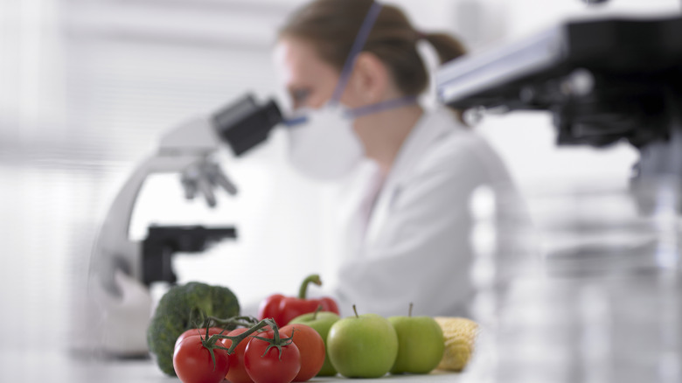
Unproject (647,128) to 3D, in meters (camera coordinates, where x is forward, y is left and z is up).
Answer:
(0.62, -0.27, 0.06)

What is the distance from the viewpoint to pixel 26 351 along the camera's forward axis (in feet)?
10.4

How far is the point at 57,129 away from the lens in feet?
11.7

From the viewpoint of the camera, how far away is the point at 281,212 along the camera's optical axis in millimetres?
3887

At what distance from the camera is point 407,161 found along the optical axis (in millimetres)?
1659

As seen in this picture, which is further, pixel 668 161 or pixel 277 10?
pixel 277 10

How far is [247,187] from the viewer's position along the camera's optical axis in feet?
12.7

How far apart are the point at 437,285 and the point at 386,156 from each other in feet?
1.72

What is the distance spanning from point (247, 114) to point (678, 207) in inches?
40.4

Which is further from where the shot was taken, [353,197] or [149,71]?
[149,71]

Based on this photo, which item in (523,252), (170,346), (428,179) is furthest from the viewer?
(428,179)

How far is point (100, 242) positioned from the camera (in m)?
1.30

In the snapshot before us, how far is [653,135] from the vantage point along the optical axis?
0.63 meters

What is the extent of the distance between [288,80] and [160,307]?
1097 millimetres

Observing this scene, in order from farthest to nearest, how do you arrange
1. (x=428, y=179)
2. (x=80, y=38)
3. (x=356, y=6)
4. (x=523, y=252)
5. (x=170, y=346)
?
1. (x=80, y=38)
2. (x=356, y=6)
3. (x=428, y=179)
4. (x=170, y=346)
5. (x=523, y=252)

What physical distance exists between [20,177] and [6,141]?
0.19 metres

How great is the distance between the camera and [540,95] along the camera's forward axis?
645mm

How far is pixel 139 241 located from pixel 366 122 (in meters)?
0.75

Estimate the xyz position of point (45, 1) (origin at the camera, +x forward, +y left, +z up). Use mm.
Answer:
(3564, 1483, 955)

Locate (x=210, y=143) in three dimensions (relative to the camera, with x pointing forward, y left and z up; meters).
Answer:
(1.41, 0.26, 0.09)

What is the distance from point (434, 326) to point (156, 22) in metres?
3.28

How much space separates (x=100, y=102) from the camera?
3.60 meters

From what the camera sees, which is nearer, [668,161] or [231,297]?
[668,161]
